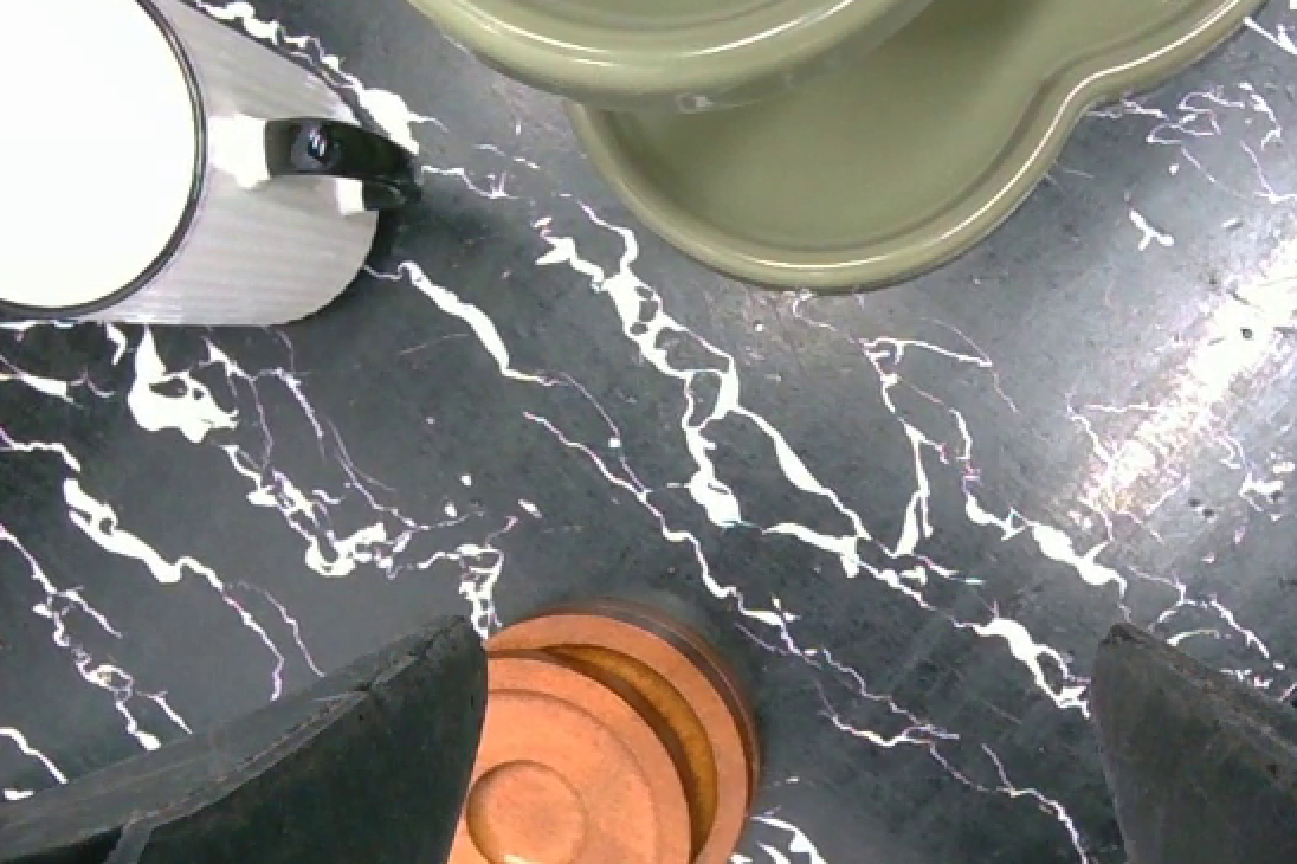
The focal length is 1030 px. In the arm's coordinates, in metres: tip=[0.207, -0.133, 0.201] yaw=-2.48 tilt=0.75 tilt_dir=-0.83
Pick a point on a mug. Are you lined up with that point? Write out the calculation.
Mug: at (131, 173)
Where the gripper would land if lowered vertically: (834, 491)
Offset right in the image ≈ -0.167 m
Offset up in the image ≈ 0.085 m
Image right, in the arm's axes = (cos(yaw), sin(yaw)) = (cos(-2.48), sin(-2.48)) = (-0.789, -0.614)
Image up, in the arm's axes = (-sin(yaw), cos(yaw)) = (0.614, -0.789)
Move = offset right × image right + offset up × image up = -0.167 × (-0.789, -0.614) + 0.085 × (0.614, -0.789) = (0.184, 0.035) m
Goal = tip + move = (0.207, -0.133) + (0.184, 0.035) = (0.391, -0.098) m
Length of the move = √(0.184² + 0.035²) = 0.187 m
Lined up (within 0.02 m)? 0.187 ≥ 0.02, so no
